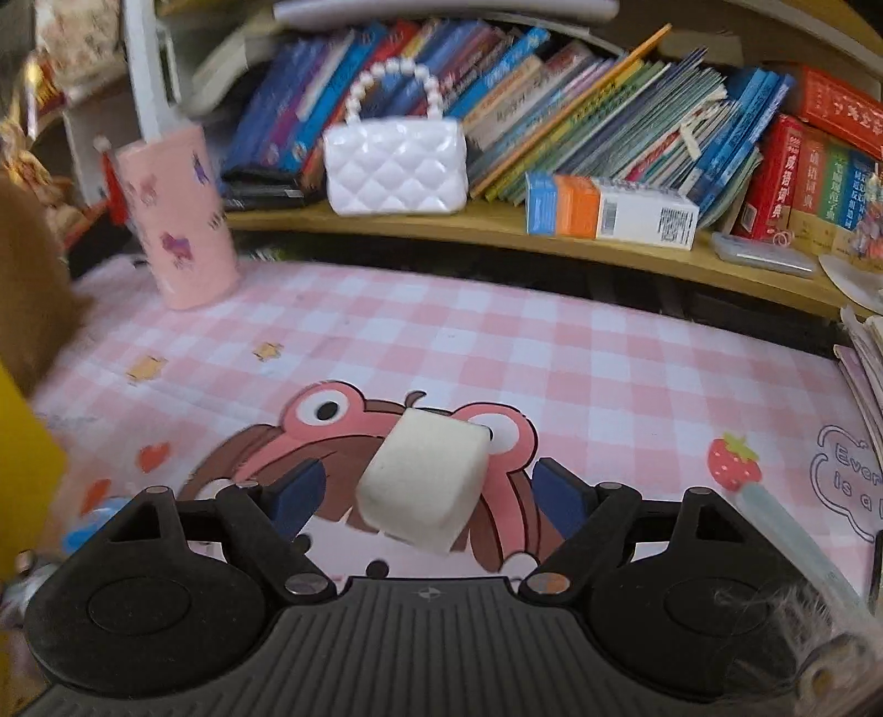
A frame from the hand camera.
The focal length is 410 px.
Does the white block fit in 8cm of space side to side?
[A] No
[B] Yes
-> B
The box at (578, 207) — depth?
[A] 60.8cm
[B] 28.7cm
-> B
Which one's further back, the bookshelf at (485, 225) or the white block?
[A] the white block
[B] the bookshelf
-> B
